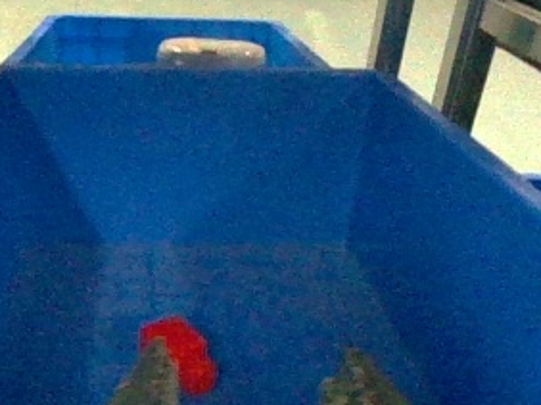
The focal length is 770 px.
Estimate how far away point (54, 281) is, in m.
0.65
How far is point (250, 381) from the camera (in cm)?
54.3
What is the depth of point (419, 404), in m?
0.52
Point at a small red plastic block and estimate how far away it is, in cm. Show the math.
Position in the image: (187, 342)
Opposite edges: (155, 323), (213, 384)
Apparent size = sqrt((213 - 155)**2 + (384 - 323)**2) = 84 px
Real size ~ 6.0 cm
Distance = focal length * real size / apparent size = 770 * 6.0 / 84 = 55.0 cm
